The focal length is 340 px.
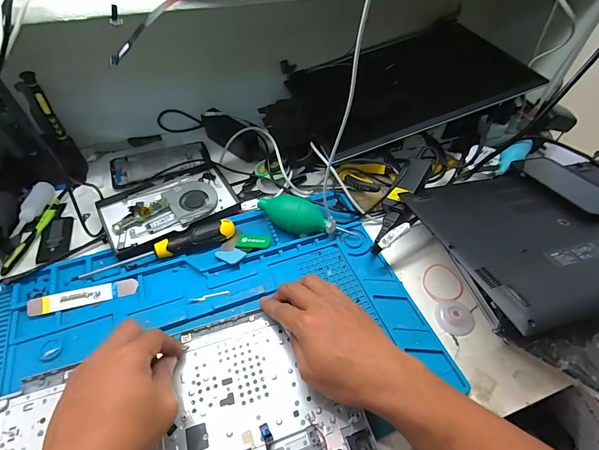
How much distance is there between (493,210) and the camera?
0.463 metres

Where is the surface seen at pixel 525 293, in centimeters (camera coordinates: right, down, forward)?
(22.9, 6.9, 34.1)

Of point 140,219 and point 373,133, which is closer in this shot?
point 140,219

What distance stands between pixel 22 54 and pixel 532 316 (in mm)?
709

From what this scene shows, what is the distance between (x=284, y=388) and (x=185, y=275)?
19.1cm

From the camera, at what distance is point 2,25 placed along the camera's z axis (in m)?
0.285

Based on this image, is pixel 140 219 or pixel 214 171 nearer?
pixel 140 219

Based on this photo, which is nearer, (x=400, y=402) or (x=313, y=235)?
(x=400, y=402)

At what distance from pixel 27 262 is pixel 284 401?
1.247ft

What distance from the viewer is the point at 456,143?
2.034 feet

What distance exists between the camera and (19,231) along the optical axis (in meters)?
0.461

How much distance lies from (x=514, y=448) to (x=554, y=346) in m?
0.140

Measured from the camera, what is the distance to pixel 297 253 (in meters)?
0.470

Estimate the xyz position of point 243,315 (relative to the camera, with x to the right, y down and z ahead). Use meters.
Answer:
(-0.067, 0.107, 0.399)

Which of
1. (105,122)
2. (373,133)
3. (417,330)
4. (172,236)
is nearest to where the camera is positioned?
(417,330)

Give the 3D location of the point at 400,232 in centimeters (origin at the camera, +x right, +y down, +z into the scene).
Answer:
(12.8, 1.0, 43.0)

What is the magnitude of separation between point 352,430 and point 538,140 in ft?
1.987

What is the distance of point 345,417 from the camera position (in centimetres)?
33.7

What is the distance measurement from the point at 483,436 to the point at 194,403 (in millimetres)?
266

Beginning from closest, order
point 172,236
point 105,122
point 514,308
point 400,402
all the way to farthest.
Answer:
point 400,402 < point 514,308 < point 172,236 < point 105,122

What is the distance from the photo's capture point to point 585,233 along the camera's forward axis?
0.428 m

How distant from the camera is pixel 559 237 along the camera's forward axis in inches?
16.18

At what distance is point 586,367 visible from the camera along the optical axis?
0.344 m
